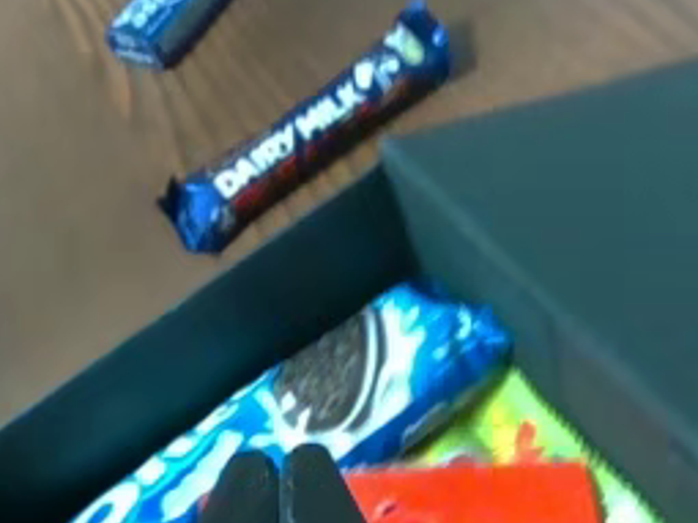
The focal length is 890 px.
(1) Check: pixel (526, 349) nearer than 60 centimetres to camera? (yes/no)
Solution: yes
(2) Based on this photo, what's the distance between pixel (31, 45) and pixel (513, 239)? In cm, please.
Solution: 37.6 centimetres
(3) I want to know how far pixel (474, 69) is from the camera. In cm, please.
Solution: 40.2 centimetres
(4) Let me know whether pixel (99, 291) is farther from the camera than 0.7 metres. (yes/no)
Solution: no
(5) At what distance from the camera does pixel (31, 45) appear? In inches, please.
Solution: 20.2 inches
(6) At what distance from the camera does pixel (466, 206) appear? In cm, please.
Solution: 25.8 centimetres
